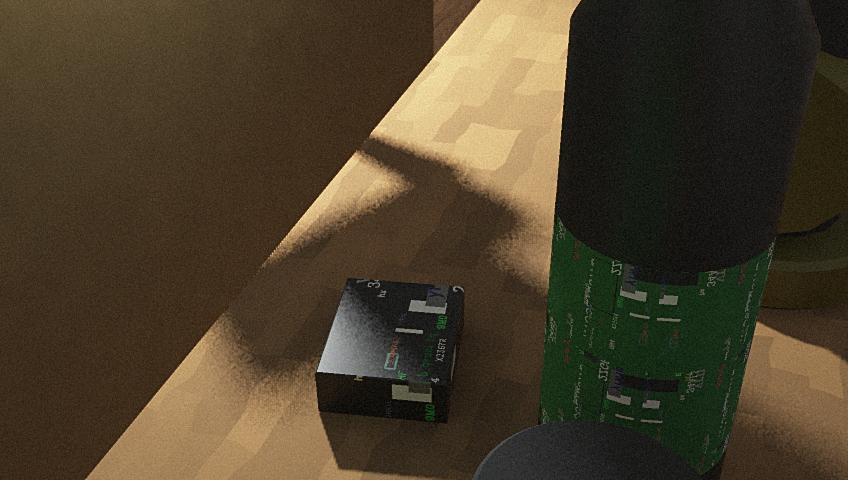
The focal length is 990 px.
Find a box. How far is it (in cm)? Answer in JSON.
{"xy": [392, 351], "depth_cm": 52.4}
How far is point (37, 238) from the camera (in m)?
0.83
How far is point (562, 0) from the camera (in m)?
1.02
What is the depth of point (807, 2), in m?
0.34
